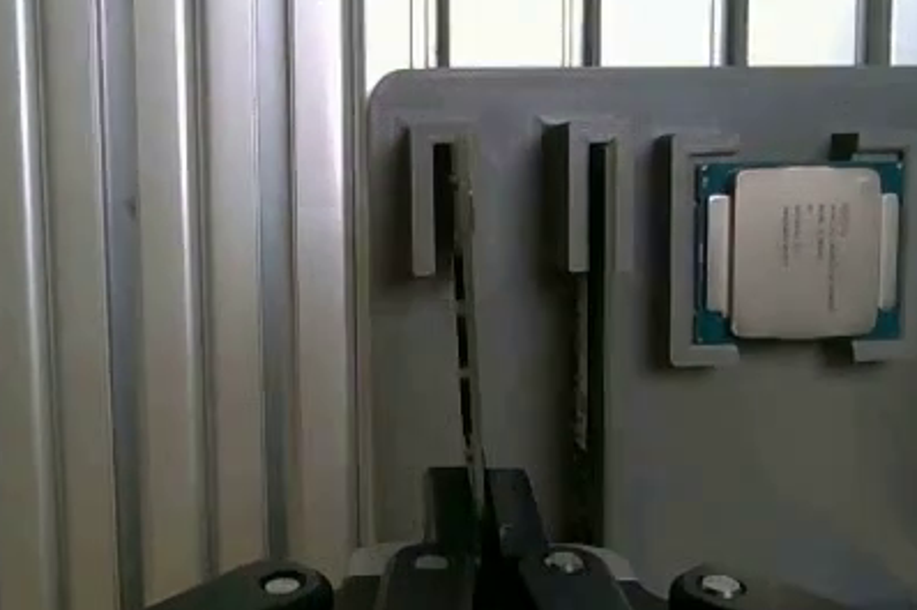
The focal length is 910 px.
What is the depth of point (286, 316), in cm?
23.9
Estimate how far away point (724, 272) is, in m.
0.221
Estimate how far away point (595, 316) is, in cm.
21.1
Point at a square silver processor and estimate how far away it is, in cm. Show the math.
Position in the image: (805, 222)
Edge pixels: (806, 166), (806, 337)
Size in pixels = 337 - 166 = 171 px
Real size ~ 4.2 cm
Distance from the camera = focal length * real size / size in pixels = 910 * 4.2 / 171 = 22.4 cm
